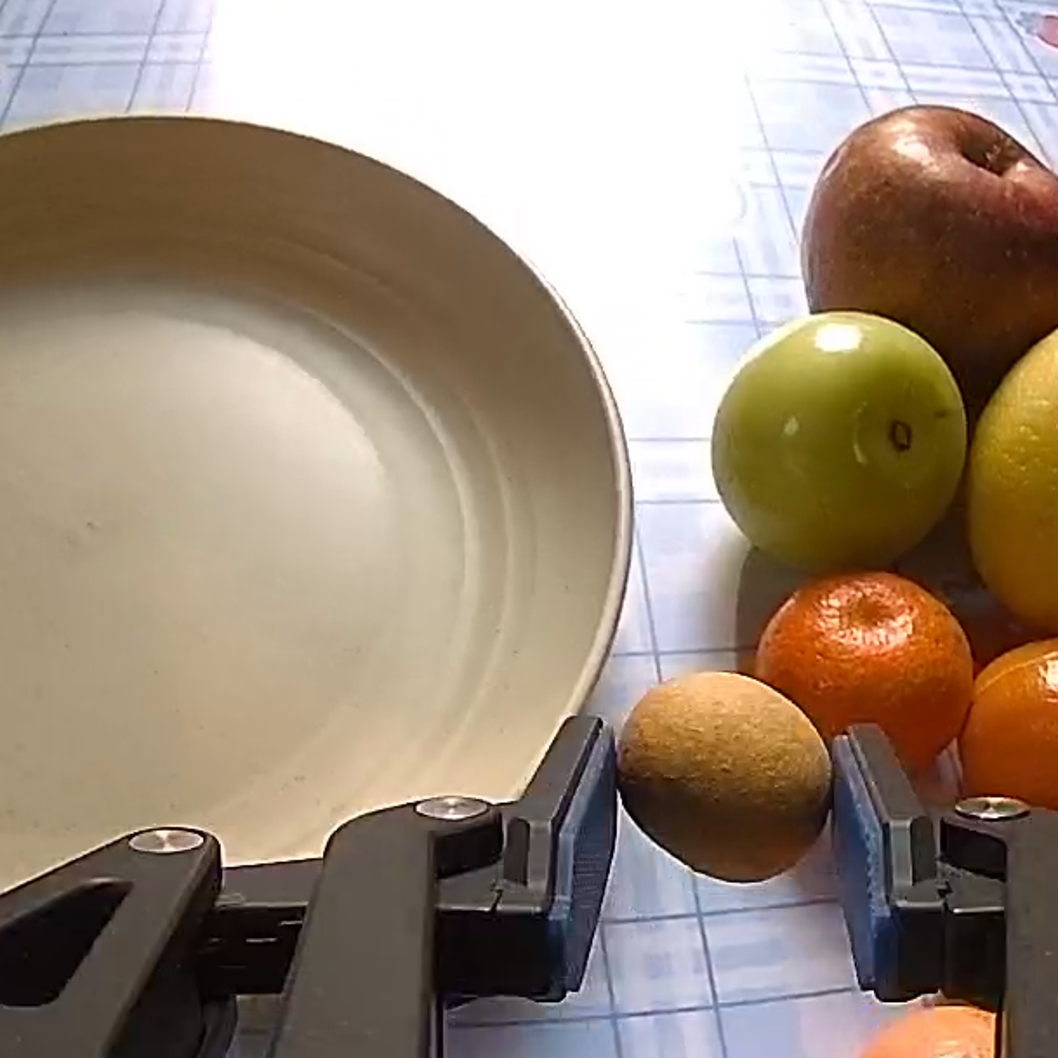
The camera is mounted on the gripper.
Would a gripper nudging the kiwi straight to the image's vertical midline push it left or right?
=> left
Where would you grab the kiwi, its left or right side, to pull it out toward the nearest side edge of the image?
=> right
